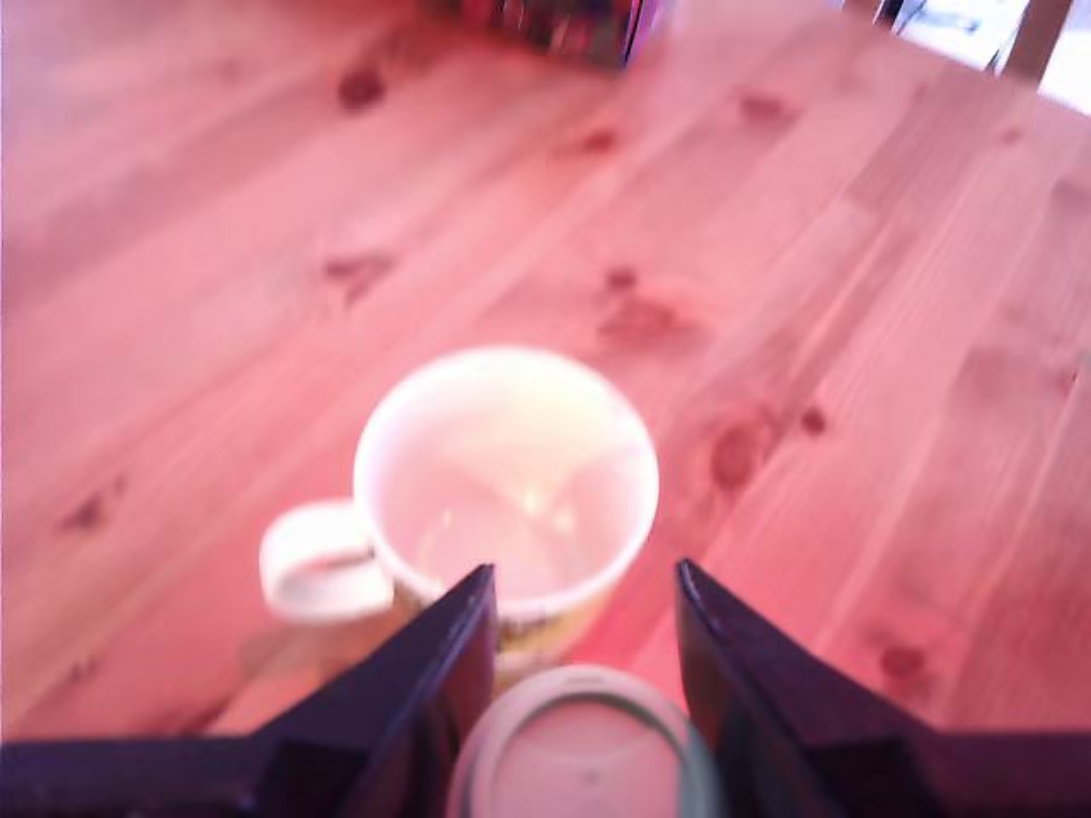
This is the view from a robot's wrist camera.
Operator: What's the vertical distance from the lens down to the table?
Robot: It's 25.3 cm up.
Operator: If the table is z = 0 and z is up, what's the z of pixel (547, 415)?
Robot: It's 5.8 cm up.
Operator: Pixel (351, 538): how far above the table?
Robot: It's 6.7 cm up.
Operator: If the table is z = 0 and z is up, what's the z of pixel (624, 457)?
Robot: Its height is 6.7 cm.
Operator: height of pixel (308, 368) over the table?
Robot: It's 0.0 cm up.
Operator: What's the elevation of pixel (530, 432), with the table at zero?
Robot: It's 4.8 cm up.
